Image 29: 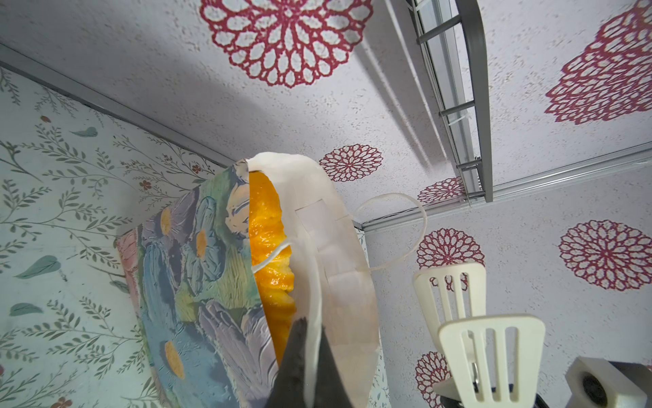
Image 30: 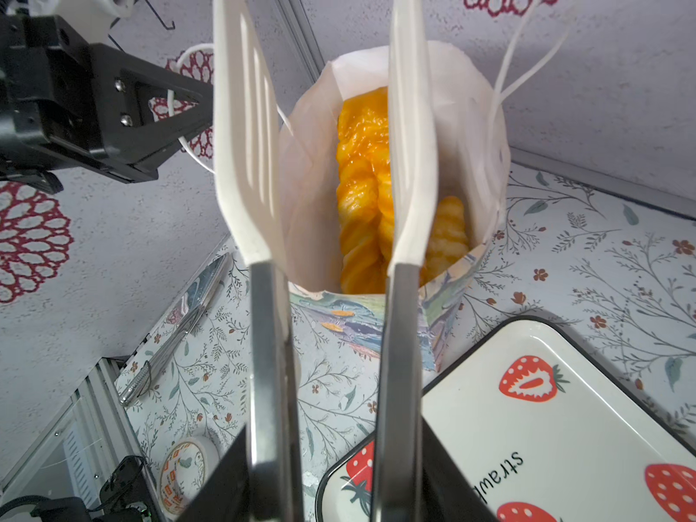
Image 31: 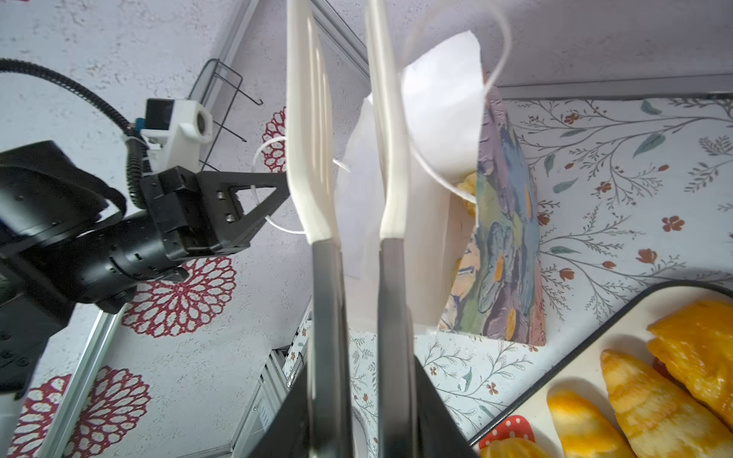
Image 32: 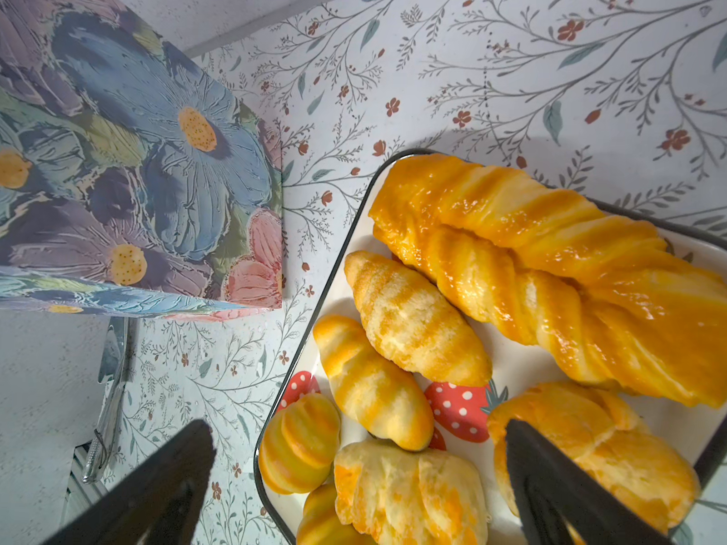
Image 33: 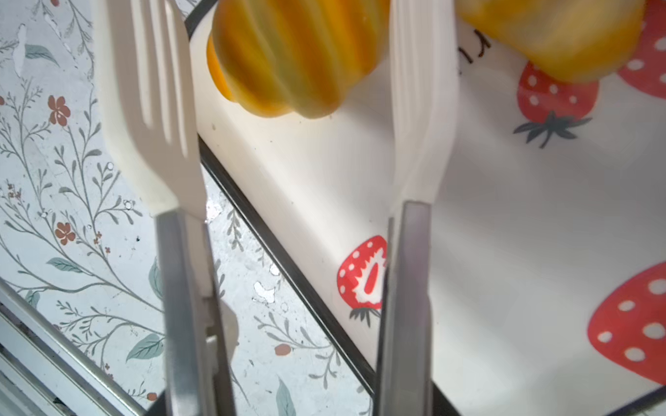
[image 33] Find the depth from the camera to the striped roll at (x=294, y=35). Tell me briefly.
122 mm.
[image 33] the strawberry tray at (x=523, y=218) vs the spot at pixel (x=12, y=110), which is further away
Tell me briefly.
The spot at pixel (x=12, y=110) is further away.
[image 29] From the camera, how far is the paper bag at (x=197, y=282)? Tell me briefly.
About 174 mm.
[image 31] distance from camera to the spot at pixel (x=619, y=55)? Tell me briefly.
It's roughly 342 mm from the lens.
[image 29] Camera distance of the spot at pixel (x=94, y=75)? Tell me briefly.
Close to 323 mm.
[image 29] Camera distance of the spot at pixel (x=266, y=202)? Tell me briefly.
Its depth is about 210 mm.
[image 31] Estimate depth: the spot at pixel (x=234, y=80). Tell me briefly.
467 mm or so.
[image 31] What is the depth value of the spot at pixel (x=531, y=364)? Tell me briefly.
326 mm, roughly.
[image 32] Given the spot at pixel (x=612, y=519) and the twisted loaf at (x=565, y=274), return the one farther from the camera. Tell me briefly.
I think the twisted loaf at (x=565, y=274).
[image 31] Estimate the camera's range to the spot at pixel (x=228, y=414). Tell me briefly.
I'd estimate 698 mm.
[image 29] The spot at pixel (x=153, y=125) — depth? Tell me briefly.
The camera is 393 mm from the spot at pixel (x=153, y=125).
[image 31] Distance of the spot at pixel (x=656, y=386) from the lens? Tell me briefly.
Roughly 232 mm.
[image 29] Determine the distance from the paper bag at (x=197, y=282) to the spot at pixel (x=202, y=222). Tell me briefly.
Close to 44 mm.
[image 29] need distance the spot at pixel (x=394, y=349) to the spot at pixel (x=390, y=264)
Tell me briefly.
I'd say 303 mm.
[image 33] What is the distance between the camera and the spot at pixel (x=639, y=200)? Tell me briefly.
Its depth is about 161 mm.
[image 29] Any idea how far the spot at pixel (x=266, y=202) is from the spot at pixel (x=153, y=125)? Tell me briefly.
Best guess: 319 mm.
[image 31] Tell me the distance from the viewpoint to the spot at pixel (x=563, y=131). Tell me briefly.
About 379 mm from the camera.
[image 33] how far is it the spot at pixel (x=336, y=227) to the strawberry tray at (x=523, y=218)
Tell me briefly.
Estimated: 91 mm.
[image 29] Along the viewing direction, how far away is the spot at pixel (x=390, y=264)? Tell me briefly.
I'd estimate 944 mm.
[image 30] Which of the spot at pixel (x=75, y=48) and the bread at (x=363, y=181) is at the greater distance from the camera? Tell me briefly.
The bread at (x=363, y=181) is the more distant one.
